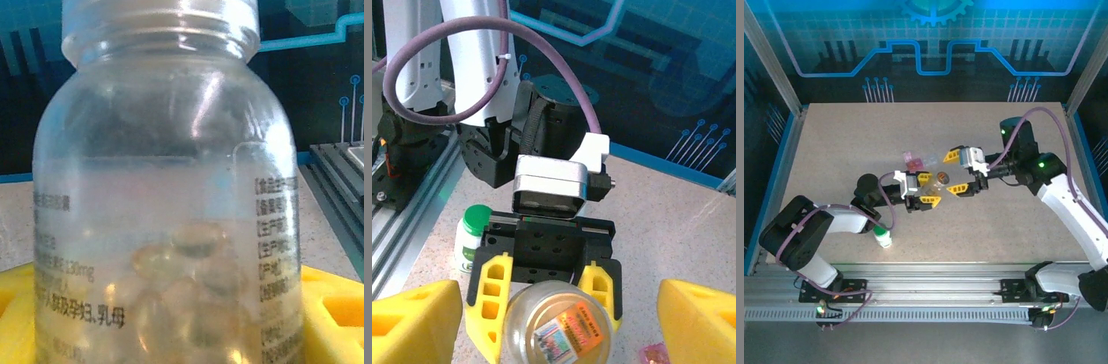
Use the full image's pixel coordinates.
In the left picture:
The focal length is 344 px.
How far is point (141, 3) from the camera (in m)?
0.054
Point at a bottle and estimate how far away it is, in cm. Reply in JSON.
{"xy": [160, 205], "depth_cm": 4.8}
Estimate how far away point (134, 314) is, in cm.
4.6
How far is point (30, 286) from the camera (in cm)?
6.6
